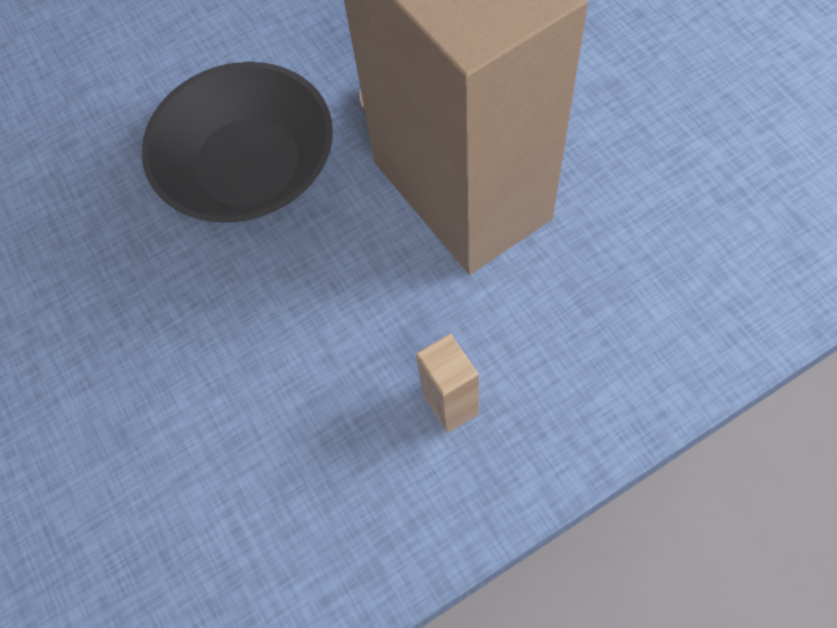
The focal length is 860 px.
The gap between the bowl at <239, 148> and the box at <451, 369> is 10.9 centimeters.
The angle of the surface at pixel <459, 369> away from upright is 90°.
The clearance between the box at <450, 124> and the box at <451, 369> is 5.3 centimeters.
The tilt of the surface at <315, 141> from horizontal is 48°.
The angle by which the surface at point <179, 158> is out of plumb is 44°.
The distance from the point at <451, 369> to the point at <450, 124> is 9.5 centimeters.
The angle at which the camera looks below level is 66°.
